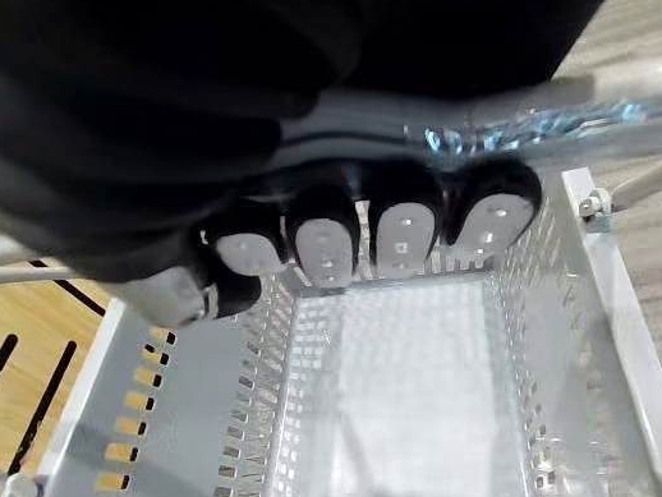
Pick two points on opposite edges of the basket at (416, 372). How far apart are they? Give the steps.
Real span ≈ 26.6 cm
Endpoints: (82, 372), (661, 372)
Span in pixels = 661 - 82 = 579 px
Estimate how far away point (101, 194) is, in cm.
5.7
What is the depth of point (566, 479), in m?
0.22
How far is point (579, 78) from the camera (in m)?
0.07
